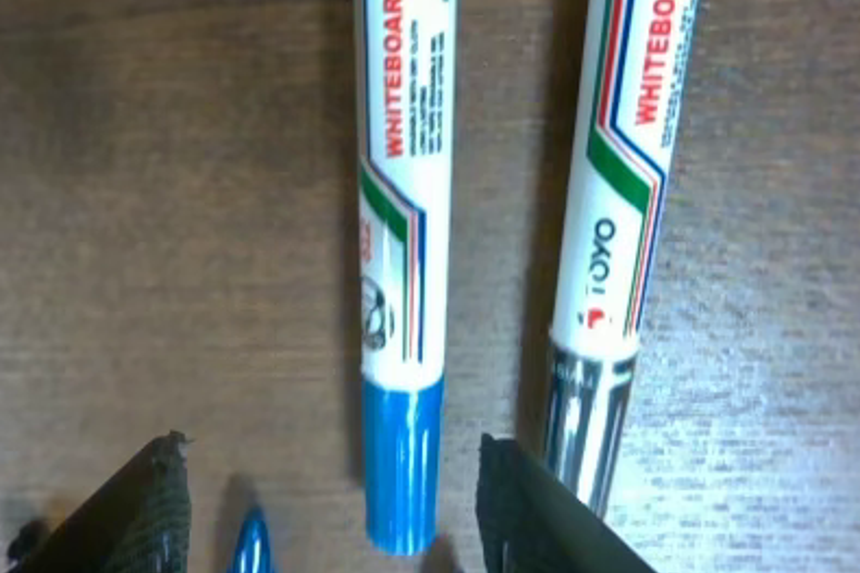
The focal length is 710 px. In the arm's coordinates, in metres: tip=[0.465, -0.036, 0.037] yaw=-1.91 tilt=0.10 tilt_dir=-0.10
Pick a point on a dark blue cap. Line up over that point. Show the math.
Dark blue cap: pixel (399, 412)
Where the gripper would land: (344, 319)
Gap right in the image ≈ 0.011 m
Gap up in the image ≈ -0.011 m
Image right, in the arm's axes = (cos(yaw), sin(yaw)) = (cos(-1.91), sin(-1.91)) = (-0.333, -0.943)
Image up, in the arm's axes = (-sin(yaw), cos(yaw)) = (0.943, -0.333)
Move = gap right × image right + gap up × image up = 0.011 × (-0.333, -0.943) + (-0.011) × (0.943, -0.333) = (-0.014, -0.007) m
Goal = tip + move = (0.465, -0.036) + (-0.014, -0.007) = (0.451, -0.043) m
Length of the move = √((-0.014)² + (-0.007)²) = 0.016 m
Lined up already (within 0.02 m)? 0.016 < 0.02, so yes
